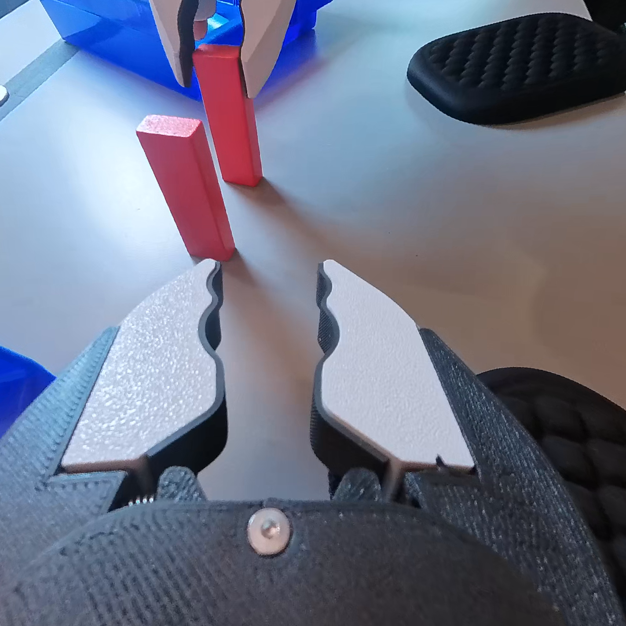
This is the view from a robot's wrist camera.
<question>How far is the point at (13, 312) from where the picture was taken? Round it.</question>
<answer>Approximately 20 cm</answer>
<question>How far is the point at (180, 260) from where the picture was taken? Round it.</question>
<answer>Approximately 23 cm</answer>
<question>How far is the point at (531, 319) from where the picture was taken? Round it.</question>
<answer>Approximately 21 cm</answer>
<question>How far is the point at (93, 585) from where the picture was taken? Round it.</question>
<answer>Approximately 4 cm</answer>
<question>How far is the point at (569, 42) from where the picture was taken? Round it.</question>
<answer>Approximately 32 cm</answer>
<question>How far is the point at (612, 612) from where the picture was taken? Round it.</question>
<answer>Approximately 5 cm</answer>
